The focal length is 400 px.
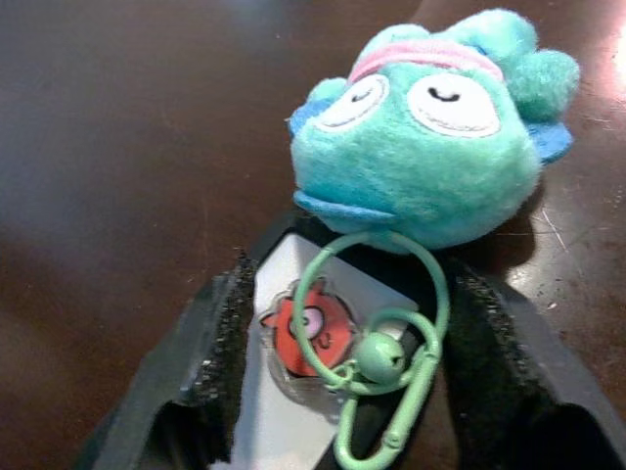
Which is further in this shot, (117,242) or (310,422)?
(117,242)

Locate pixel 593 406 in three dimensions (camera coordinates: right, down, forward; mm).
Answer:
(42, 27, 60)

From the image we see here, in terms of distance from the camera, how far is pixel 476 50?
0.108m

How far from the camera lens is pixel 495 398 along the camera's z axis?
7.4cm

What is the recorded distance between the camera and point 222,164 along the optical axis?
0.156m

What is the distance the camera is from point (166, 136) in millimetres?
174

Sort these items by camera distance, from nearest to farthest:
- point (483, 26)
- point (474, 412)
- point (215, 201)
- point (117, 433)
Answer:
point (117, 433), point (474, 412), point (483, 26), point (215, 201)

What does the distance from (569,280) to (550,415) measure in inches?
2.19

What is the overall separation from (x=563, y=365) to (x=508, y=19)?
9.4 cm

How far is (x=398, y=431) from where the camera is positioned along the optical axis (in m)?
0.081

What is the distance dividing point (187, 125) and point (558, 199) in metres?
0.145

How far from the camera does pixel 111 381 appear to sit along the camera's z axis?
12.2 centimetres

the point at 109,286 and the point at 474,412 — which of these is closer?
the point at 474,412

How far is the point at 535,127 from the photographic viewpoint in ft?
0.347

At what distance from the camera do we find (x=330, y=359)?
0.098 m

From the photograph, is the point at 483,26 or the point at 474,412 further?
the point at 483,26

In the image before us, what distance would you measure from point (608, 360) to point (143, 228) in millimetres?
151

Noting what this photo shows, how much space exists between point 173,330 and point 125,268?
0.248 ft

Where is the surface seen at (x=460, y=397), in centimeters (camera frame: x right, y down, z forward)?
(3.2, 3.6, 8.7)

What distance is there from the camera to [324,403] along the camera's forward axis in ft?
0.322

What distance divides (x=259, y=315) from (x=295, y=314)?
0.017 meters

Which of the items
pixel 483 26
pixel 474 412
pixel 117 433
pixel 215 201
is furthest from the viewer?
pixel 215 201

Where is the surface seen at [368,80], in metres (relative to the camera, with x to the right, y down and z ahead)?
(0.014, -0.039, 0.102)
